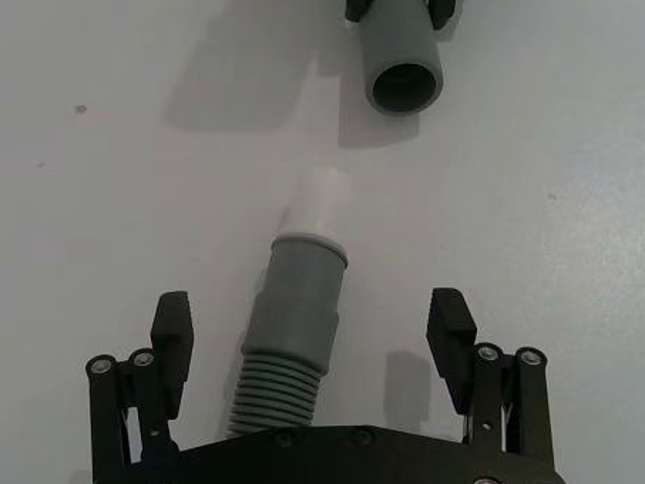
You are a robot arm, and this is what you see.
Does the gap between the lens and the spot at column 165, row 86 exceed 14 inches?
no
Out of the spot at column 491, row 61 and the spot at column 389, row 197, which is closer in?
the spot at column 389, row 197
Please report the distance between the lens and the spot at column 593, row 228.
7.7 inches
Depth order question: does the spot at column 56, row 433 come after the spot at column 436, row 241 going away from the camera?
no
